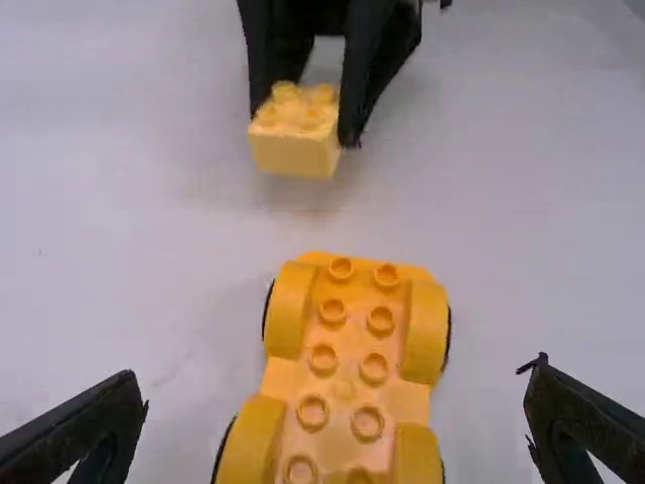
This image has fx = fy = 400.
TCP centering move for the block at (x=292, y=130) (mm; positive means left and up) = +15, +46
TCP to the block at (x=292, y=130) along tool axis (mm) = 82
